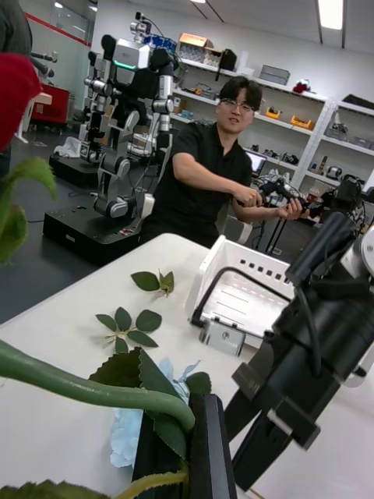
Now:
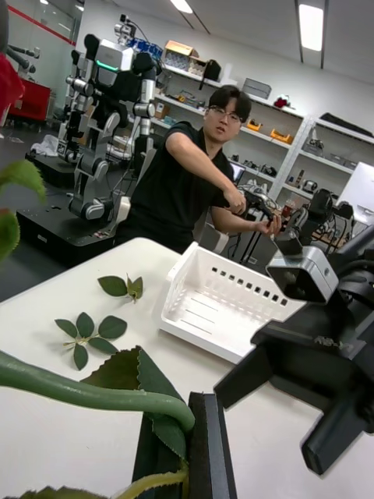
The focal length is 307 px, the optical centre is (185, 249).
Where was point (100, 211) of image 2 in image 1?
[124, 209]
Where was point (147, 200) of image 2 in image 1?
[171, 196]
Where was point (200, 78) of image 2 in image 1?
[216, 69]
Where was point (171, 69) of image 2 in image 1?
[187, 62]
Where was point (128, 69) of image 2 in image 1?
[146, 66]
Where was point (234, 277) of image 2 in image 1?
[263, 269]
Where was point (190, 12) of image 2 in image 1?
[203, 2]
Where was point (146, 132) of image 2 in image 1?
[166, 128]
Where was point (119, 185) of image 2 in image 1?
[141, 183]
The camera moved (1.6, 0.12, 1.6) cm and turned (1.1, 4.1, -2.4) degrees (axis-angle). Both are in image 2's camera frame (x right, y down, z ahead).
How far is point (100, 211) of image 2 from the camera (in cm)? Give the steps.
Match in image 1: (124, 209)
Lens distortion: small
With the camera's turn undone = (124, 209) rotated by (-1.1, -4.1, 2.4) degrees = (103, 211)
Parallax in x = 103 - 100 = 3 px, too small to triangulate
Depth by eye ~ 243.1 cm
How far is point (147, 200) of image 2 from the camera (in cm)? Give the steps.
Match in image 1: (171, 196)
Lens distortion: small
With the camera's turn undone = (171, 196) rotated by (-1.1, -4.1, 2.4) degrees = (151, 201)
Parallax in x = 151 - 147 = 4 px, too small to triangulate
Depth by eye ~ 140.1 cm
